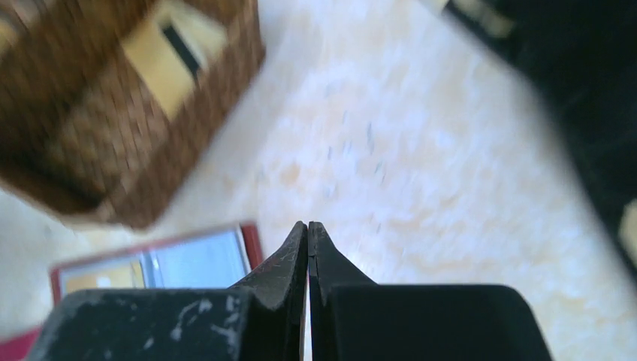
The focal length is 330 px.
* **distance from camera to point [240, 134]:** 277 mm
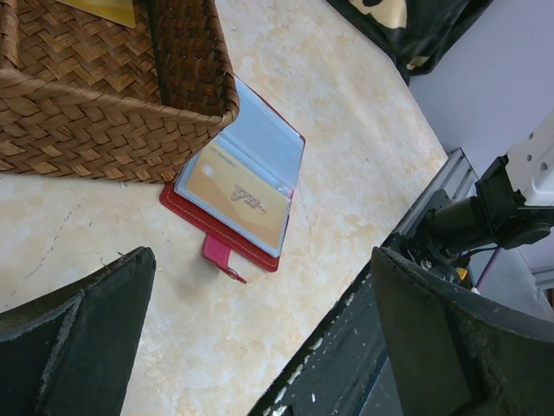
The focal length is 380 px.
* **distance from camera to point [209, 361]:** 227 mm
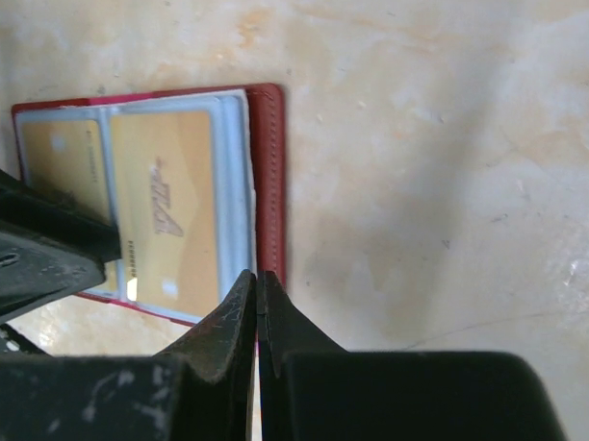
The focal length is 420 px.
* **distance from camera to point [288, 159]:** 159 mm
